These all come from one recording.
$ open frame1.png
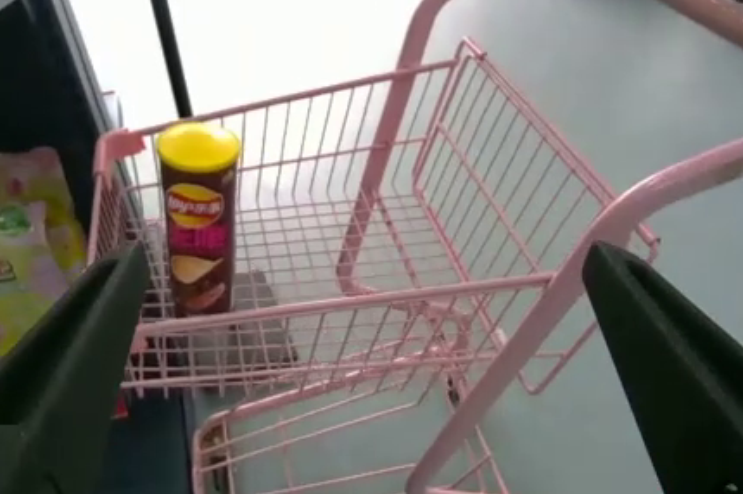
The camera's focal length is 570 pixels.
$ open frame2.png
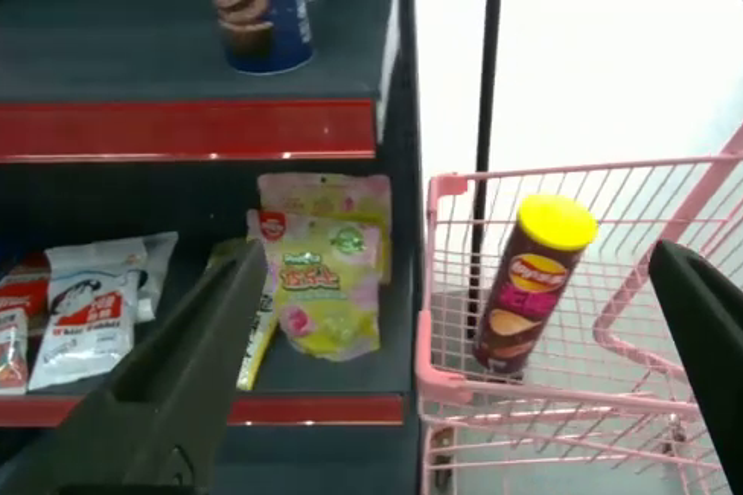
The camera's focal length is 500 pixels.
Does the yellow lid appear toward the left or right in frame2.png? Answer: right
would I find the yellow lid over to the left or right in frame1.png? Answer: left
